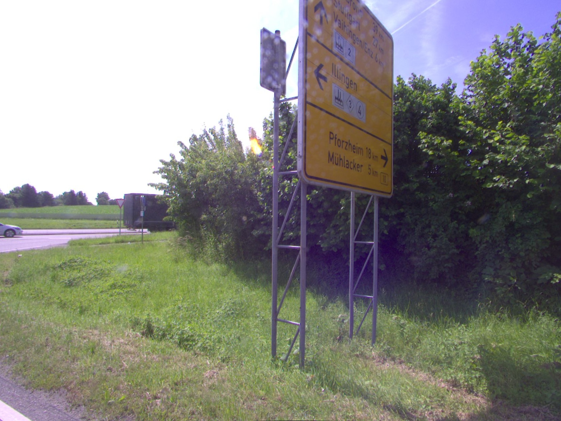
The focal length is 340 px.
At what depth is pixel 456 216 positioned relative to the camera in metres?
7.26

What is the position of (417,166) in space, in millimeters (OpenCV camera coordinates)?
(3219, -1002, 8002)

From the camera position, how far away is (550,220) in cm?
623

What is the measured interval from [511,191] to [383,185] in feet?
9.28

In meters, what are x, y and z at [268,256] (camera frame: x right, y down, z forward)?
(-0.36, 1.40, 10.83)

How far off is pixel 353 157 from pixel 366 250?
333cm

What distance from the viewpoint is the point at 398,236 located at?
27.3 ft

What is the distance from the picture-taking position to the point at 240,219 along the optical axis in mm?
10776

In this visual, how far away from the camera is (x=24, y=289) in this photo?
27.1 ft

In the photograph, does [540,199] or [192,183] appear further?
[192,183]

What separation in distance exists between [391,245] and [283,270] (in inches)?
113

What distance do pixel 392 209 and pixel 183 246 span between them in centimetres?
943

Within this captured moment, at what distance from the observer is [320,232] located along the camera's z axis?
28.7 ft

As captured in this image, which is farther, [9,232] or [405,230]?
[9,232]

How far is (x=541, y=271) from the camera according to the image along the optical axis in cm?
571

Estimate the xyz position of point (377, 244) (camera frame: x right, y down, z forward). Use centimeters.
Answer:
(203, 68, 709)

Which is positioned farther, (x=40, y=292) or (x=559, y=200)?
(x=40, y=292)

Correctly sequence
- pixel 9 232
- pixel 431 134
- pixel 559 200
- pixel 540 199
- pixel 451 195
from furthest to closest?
pixel 9 232
pixel 431 134
pixel 451 195
pixel 540 199
pixel 559 200

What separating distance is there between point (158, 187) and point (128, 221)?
21434 mm

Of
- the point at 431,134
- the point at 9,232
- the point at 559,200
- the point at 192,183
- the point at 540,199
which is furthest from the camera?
the point at 9,232

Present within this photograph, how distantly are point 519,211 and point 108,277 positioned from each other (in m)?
9.90

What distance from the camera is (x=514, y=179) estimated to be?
6156 millimetres

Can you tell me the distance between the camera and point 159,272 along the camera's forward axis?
10094 millimetres
